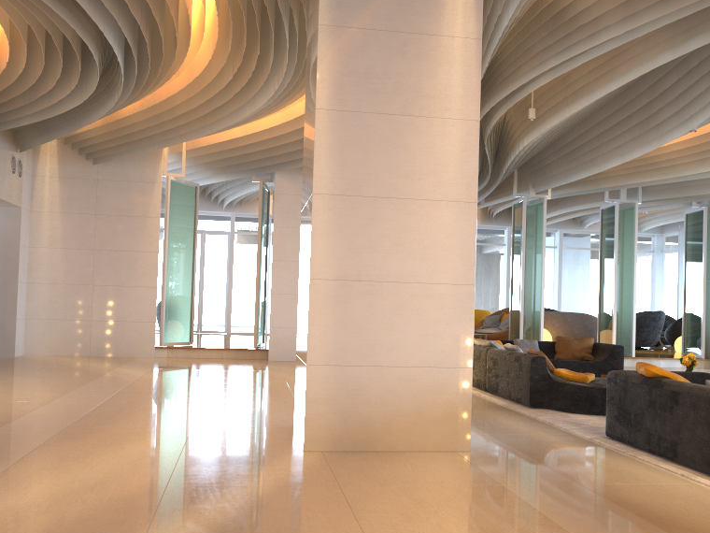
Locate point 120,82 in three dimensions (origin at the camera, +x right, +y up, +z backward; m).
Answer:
(-2.77, 2.18, -10.03)

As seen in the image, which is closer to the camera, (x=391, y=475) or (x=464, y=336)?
(x=391, y=475)

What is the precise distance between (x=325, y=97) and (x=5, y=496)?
11.1 feet

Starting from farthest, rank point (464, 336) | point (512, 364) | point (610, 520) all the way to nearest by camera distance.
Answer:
point (512, 364)
point (464, 336)
point (610, 520)

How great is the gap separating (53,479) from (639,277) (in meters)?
22.3

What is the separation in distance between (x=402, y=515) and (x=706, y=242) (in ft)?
48.6

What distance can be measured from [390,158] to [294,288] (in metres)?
9.62

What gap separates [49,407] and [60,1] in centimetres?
374

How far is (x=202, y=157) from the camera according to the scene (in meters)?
16.3

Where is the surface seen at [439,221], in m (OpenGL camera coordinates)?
(0.64, 0.34, -6.21)

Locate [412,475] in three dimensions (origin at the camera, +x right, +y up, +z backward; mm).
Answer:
(366, -1327, -5232)

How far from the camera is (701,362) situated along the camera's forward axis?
1696 cm

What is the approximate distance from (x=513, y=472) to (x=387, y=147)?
2.51m

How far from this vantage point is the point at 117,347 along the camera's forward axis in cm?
1544

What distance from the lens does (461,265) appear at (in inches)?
245

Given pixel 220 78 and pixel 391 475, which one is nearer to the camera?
pixel 391 475

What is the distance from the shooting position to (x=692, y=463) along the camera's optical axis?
5.52m

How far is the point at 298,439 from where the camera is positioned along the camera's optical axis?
6.52 meters

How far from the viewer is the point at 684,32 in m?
7.52

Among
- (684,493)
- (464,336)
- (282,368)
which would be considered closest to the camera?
(684,493)

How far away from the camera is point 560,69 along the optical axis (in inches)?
333

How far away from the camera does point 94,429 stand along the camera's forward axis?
22.3ft

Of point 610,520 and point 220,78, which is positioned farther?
point 220,78
